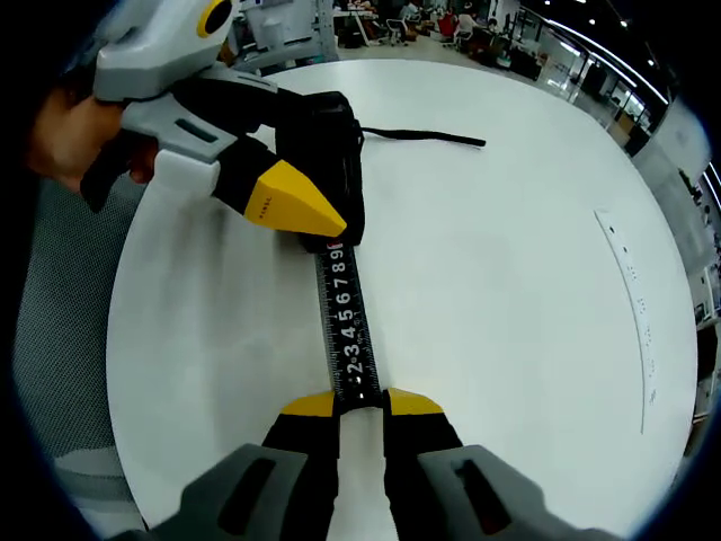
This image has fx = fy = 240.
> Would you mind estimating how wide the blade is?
About 2.2 cm.
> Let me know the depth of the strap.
About 20.4 cm.
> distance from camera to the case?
About 10.6 cm.
